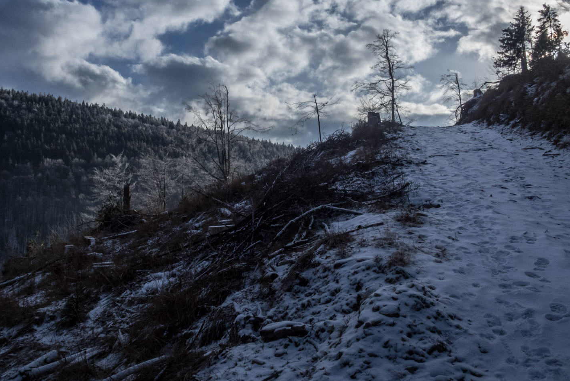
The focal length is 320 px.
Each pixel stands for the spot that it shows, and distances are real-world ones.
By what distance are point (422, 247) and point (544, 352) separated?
204cm

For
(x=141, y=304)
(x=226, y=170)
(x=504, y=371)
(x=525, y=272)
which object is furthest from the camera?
(x=226, y=170)

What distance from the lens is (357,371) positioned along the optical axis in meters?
2.99

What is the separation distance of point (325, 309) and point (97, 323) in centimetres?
395

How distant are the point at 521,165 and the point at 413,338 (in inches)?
369

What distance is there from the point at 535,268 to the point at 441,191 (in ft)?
12.3

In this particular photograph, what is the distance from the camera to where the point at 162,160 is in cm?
3207

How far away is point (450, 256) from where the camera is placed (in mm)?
4943

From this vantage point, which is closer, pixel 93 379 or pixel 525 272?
pixel 93 379

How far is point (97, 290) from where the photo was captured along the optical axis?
6.67 m

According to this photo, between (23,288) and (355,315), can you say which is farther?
(23,288)

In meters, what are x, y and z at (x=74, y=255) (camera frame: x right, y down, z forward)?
(-5.67, 1.72, 8.40)

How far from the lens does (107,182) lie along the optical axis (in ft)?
98.7

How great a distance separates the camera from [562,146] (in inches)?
421

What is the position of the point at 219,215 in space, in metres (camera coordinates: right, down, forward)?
(-1.93, 0.70, 9.28)

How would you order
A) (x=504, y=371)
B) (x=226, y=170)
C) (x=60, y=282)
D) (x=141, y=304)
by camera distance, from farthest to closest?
(x=226, y=170) > (x=60, y=282) > (x=141, y=304) > (x=504, y=371)

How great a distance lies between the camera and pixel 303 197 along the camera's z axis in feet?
25.7

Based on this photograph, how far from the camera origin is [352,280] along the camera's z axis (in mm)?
4316

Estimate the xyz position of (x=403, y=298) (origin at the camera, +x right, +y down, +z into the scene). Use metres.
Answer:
(1.25, 1.13, 3.63)

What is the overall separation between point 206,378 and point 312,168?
8.12m

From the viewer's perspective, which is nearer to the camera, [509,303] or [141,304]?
[509,303]

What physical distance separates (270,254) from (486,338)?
11.2 ft

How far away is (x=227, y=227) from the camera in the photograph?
7.24m
